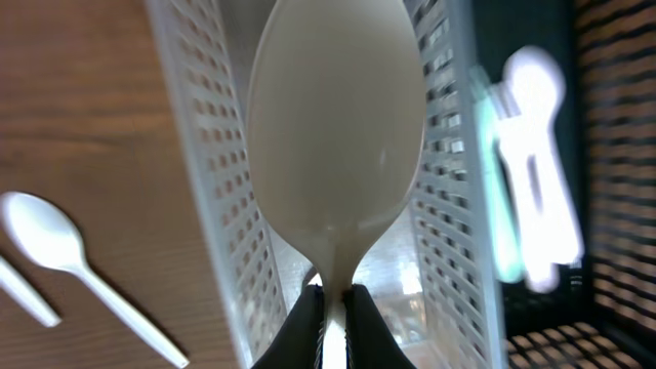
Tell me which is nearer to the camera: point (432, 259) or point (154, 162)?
point (154, 162)

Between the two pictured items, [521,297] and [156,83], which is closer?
[156,83]

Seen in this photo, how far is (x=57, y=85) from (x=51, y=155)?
0.150 feet

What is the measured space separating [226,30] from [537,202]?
0.810ft

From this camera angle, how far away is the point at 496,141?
230 millimetres

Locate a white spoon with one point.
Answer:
(336, 133)

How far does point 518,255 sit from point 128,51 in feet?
1.00

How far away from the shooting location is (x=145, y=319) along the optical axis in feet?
0.79

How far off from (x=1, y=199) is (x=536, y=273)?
380mm

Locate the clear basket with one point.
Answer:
(210, 205)

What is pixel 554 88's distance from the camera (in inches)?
8.98

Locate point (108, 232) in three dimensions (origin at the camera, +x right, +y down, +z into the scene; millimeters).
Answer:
(-155, 33, 229)

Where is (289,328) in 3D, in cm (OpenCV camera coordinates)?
(-0.8, 2.9, 6.7)

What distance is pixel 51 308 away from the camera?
234 mm

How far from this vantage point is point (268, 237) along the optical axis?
0.24 meters

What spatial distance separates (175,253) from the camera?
9.26 inches

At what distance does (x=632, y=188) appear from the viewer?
8.26 inches

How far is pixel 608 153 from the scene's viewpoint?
219 mm

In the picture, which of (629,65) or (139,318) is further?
(139,318)
